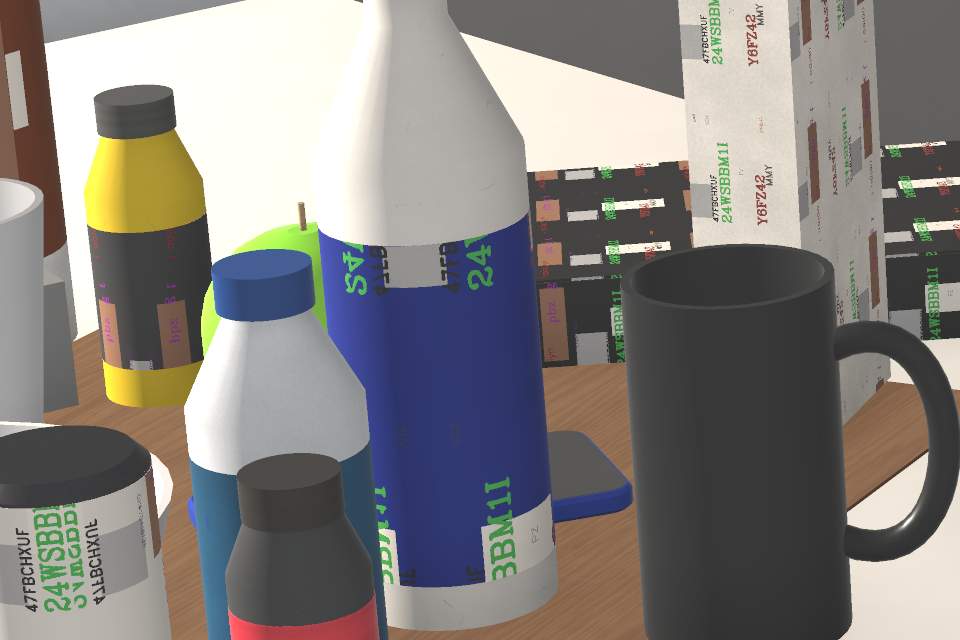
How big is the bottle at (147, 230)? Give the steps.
Physical size ≈ 12.2 cm
Edges: (132, 85), (166, 406)
Size in pixels = √((166 − 132)² + (406 − 85)²) = 323 px
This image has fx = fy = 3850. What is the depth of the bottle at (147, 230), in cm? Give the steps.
Distance = focal length × physical size ÷ size in pixels = 3850 × 12.2 ÷ 323 = 145.4 cm
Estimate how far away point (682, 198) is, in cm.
154.7
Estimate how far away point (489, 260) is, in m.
1.197
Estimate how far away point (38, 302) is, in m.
1.373
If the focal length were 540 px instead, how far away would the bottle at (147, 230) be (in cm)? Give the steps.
Distance = focal length × physical size ÷ size in pixels = 540 × 12.2 ÷ 323 = 20.4 cm
